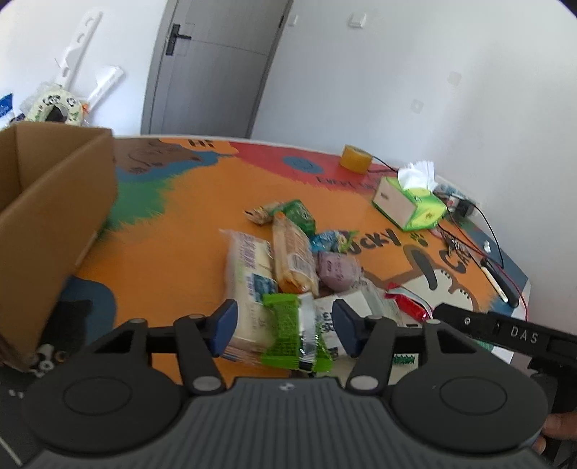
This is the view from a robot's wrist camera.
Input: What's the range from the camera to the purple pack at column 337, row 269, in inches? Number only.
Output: 10.3
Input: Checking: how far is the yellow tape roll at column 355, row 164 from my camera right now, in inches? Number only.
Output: 25.2
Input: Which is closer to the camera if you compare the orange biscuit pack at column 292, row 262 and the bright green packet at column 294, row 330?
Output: bright green packet
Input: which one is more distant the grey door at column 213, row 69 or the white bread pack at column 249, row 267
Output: grey door
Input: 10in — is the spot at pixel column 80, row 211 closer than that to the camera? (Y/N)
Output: Y
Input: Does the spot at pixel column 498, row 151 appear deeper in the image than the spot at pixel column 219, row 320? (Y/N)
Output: Y
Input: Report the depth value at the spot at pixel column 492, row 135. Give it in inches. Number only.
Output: 24.7
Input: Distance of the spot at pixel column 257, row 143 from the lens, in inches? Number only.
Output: 23.6
